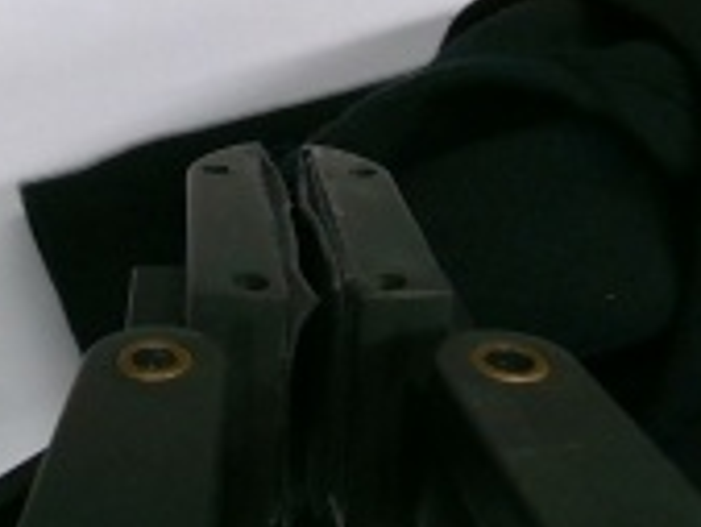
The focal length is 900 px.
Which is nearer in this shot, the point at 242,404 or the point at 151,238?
the point at 242,404

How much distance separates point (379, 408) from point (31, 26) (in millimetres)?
171

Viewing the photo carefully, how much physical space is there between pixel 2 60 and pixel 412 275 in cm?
16.2

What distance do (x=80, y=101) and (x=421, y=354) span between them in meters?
0.157

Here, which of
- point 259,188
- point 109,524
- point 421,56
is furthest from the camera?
point 421,56

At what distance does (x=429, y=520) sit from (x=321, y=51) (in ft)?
0.622

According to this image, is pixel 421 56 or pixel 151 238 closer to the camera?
pixel 151 238

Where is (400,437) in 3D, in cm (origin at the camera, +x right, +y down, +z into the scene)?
(0.4, 1.7, 9.0)

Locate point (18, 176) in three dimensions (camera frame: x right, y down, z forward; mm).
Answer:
(-79, -21, 205)

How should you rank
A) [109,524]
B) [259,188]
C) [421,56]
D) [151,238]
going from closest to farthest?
[109,524] < [259,188] < [151,238] < [421,56]

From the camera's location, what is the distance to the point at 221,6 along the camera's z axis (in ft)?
0.799

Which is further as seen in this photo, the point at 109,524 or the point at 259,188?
the point at 259,188

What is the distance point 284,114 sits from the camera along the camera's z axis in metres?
0.240

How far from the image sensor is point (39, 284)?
199mm

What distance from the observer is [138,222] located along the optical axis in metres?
0.213

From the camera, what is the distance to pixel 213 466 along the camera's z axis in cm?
6.4

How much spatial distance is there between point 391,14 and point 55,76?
0.337 ft

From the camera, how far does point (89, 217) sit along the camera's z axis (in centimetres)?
20.8

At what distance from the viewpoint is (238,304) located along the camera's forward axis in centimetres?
8.6

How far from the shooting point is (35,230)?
0.202 m

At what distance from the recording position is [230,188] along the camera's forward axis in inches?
4.46

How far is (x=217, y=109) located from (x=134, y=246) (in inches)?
1.80

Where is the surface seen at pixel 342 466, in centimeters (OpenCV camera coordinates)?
(-0.1, 2.0, 9.1)
